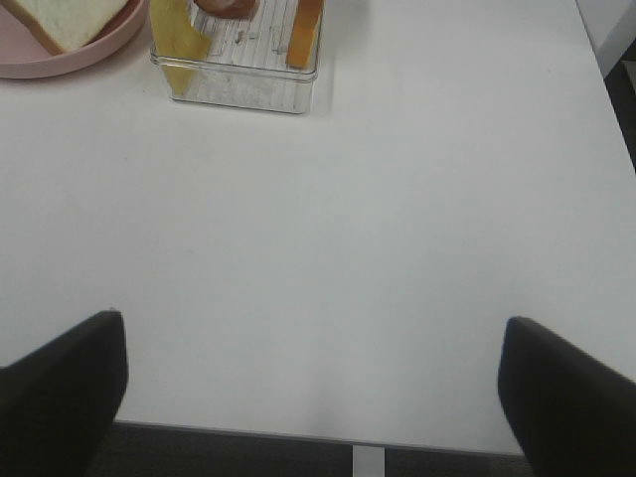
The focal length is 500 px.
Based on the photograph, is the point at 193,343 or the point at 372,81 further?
the point at 372,81

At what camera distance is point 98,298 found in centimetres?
33.2

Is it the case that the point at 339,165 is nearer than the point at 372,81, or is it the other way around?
the point at 339,165

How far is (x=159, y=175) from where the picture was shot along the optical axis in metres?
0.386

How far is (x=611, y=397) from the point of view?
0.275ft

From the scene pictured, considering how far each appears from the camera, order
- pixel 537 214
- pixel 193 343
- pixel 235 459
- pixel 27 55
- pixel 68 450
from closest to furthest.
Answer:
pixel 68 450 → pixel 235 459 → pixel 193 343 → pixel 537 214 → pixel 27 55

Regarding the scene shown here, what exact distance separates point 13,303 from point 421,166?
1.023ft

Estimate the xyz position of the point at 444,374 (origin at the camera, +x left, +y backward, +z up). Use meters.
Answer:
(-0.082, -0.324, -0.100)

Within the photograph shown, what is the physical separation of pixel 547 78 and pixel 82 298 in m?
0.443

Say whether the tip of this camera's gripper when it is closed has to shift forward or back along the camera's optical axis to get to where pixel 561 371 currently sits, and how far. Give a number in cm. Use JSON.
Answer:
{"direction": "back", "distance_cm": 2.4}

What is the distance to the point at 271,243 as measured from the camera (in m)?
0.363

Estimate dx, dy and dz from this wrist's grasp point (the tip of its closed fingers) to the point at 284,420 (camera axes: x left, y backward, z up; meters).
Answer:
(0.021, -0.182, -0.090)

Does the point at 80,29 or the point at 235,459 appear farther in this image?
the point at 80,29

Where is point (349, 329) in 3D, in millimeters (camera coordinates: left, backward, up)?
(-21, -334, -73)

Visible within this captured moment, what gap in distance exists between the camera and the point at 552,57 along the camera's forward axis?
0.494 meters

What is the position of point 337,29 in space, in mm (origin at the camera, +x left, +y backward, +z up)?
(-19, -490, 188)

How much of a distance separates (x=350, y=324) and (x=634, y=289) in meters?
0.213

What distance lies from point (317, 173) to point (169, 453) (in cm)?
22.1

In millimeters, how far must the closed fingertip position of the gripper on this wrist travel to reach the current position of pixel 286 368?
209

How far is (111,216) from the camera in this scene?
0.364 meters

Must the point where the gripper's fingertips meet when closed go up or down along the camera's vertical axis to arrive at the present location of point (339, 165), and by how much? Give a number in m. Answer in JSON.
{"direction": "up", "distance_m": 0.076}

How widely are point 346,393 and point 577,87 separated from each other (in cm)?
36.4

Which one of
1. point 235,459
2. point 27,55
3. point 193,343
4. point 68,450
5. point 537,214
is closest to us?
point 68,450

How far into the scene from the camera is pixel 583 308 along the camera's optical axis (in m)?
0.357

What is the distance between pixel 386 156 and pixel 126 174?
8.13 inches

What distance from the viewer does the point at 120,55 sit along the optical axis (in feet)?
1.472

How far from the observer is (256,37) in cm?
47.5
